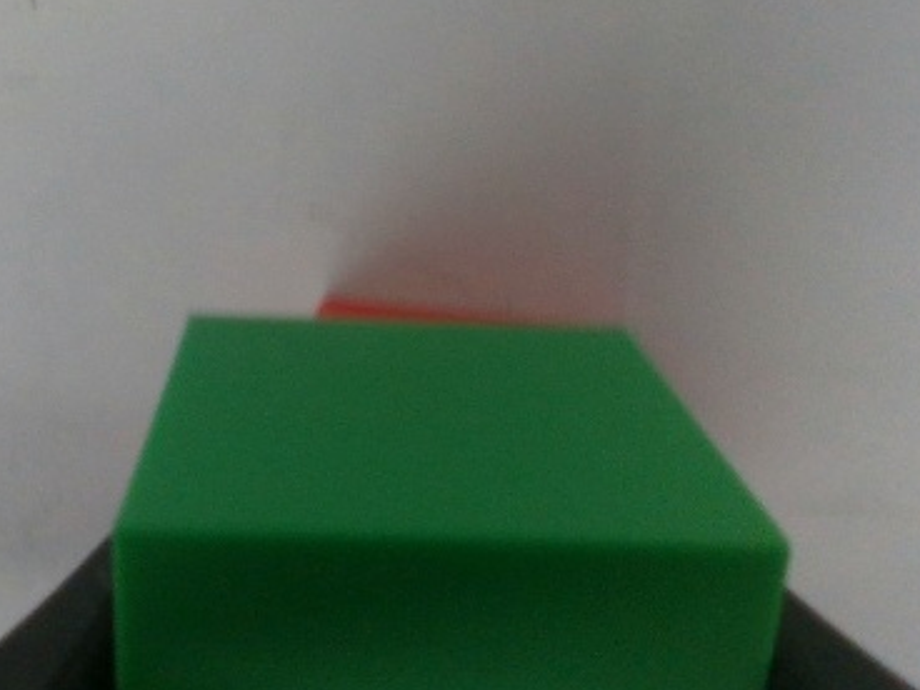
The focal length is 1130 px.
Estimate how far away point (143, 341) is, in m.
0.179
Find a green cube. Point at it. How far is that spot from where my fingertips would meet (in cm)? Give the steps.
Where the fingertips would meet: pixel (400, 630), depth ≈ 11.9 cm
Green cube: pixel (451, 546), depth ≈ 9.1 cm
Forward = object depth - fingertip depth = 9.1 - 11.9 = -2.8 cm
Right of the fingertips ≈ 0.2 cm
Down from the fingertips ≈ -1.4 cm
Straight-line distance = √(forward² + right² + down²) = √((-2.8)² + 0.2² + (-1.4)²) = 3.1 cm
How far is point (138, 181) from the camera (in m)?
0.175
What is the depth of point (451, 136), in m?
0.169
